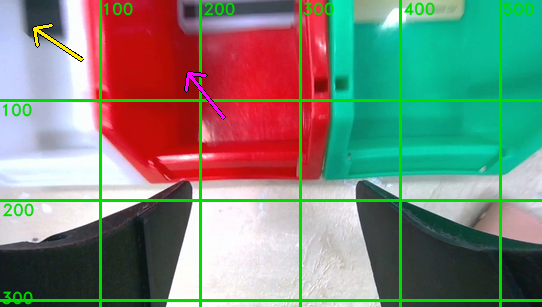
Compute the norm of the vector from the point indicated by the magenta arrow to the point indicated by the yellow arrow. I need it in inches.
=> Approx. 5.1 in.
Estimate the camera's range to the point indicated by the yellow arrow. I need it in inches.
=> Approx. 8.5 in.
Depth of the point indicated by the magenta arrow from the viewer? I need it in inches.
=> Approx. 8.4 in.
